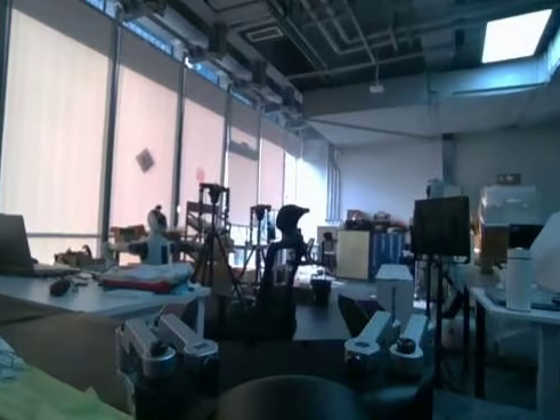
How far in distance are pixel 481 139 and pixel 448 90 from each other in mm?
1893

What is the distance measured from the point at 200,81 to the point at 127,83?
148.2 cm

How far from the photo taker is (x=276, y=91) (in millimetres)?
7010

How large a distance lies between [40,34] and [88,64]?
56.9cm

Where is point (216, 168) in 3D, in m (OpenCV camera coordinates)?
(-1.095, -0.704, 6.324)

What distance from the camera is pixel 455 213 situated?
2.084 metres

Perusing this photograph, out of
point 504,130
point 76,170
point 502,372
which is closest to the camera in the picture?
point 502,372

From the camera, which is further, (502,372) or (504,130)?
(504,130)

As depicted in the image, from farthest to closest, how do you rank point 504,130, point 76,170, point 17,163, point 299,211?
1. point 504,130
2. point 76,170
3. point 17,163
4. point 299,211

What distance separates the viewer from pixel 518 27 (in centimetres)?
489.7

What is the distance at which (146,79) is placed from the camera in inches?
196.60

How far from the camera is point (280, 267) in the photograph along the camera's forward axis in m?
2.091

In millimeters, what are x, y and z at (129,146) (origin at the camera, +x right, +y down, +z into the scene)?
(-1962, -822, 4750)

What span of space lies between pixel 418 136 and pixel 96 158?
6071 millimetres

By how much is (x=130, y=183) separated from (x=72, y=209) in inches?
35.21

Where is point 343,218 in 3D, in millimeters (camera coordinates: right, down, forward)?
(1314, 182, 7972)

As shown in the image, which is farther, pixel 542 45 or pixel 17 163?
pixel 542 45

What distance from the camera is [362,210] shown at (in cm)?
790.0

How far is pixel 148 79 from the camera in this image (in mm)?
5015

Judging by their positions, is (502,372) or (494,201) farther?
(494,201)

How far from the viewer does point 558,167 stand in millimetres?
7025

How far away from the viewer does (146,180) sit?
196.65 inches

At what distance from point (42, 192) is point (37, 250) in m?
0.608
